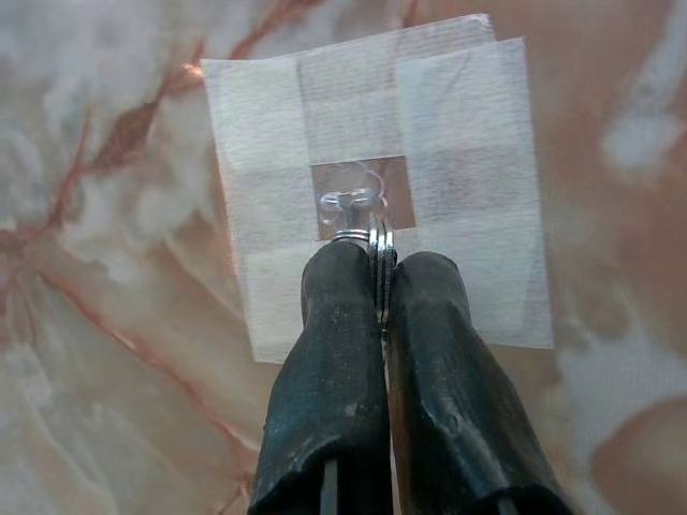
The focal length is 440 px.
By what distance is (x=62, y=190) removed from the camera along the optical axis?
0.184m

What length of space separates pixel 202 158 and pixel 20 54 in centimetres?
9.6

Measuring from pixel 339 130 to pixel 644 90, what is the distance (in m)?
0.081

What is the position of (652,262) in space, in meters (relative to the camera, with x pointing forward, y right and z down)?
(0.113, 0.081, 0.001)

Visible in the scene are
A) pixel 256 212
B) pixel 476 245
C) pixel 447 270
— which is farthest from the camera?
pixel 256 212

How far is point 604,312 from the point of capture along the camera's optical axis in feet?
0.393

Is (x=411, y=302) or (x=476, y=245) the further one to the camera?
(x=476, y=245)

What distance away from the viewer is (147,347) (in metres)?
0.187

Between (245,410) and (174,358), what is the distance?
0.038 m

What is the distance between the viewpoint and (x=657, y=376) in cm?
11.9

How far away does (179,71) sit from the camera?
150 mm

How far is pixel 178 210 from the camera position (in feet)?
0.537

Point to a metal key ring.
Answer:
(379, 246)

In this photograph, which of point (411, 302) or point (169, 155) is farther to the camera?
point (169, 155)

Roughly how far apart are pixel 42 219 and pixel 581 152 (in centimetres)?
21.4

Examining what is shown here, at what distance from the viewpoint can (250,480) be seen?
18.3 centimetres

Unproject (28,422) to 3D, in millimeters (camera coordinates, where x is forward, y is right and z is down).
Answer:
(233, -172, 88)

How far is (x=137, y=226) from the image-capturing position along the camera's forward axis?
17.3cm
